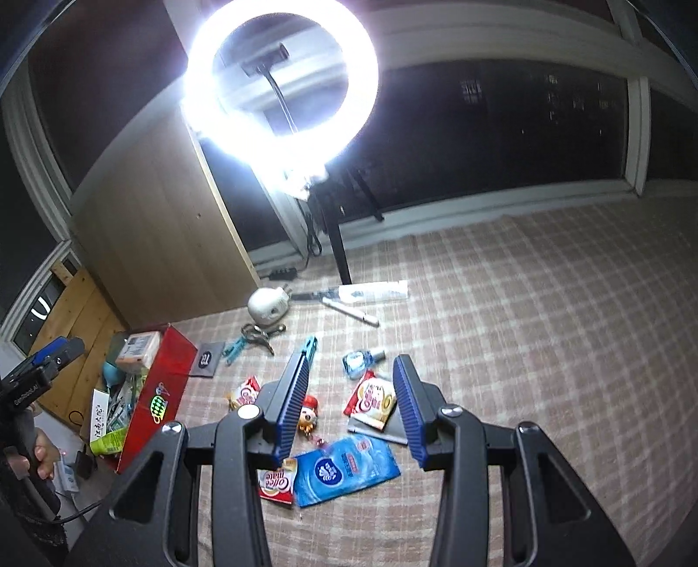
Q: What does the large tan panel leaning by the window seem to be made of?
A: It seems to be made of wood.
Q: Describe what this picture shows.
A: Two dark gripper jaws reach over a checked cloth scattered with small packets, a pen and other items, with a lit ring light and dark windows behind and a red box of items on the left.
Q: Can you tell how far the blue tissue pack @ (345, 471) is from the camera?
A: About 250 millimetres from the camera.
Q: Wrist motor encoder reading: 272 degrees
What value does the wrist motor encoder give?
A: 272 degrees
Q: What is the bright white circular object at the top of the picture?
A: It is a ring light that is switched on.
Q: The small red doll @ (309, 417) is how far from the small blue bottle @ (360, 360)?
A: Roughly 101 millimetres in a straight line.
